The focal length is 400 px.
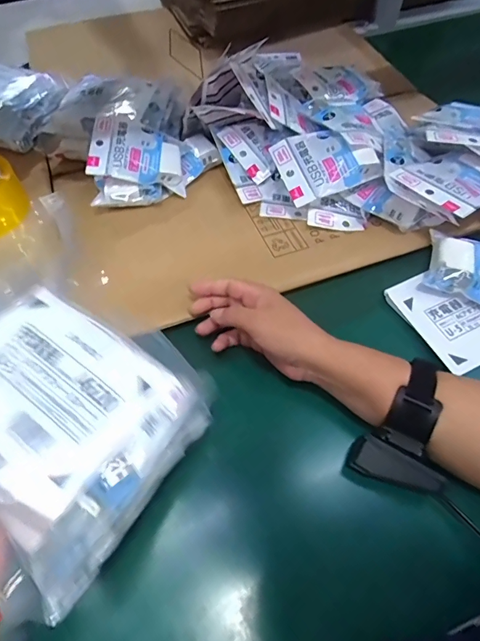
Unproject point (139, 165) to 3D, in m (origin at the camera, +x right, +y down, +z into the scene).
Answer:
(-0.130, -0.200, 0.502)

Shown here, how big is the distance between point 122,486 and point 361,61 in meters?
0.849

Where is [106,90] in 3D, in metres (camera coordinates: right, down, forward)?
(-0.202, -0.347, 0.578)

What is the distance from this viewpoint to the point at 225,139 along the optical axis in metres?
0.539

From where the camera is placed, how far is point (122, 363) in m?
0.302

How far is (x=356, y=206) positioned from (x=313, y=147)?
0.090 m

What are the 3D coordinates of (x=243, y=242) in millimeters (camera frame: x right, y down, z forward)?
(3, -96, 490)

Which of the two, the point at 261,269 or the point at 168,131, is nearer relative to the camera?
the point at 261,269

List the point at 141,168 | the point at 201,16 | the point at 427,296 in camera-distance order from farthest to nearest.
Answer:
the point at 201,16 → the point at 141,168 → the point at 427,296

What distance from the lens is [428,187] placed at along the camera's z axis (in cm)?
44.7

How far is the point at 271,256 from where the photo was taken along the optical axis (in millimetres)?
479

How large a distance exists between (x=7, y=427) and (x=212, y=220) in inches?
13.30

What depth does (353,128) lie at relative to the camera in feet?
1.645

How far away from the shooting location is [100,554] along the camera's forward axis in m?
0.279

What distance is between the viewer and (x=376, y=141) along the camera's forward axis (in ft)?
1.670

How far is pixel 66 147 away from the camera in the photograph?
0.561 metres

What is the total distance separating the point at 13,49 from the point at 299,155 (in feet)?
2.769

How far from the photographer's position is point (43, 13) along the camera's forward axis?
0.934 m

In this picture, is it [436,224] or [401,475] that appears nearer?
[401,475]

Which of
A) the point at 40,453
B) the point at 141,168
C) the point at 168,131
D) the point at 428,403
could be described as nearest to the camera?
the point at 40,453

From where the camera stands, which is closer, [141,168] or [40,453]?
[40,453]

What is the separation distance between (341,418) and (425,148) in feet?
1.170

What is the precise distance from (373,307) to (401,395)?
0.621 ft
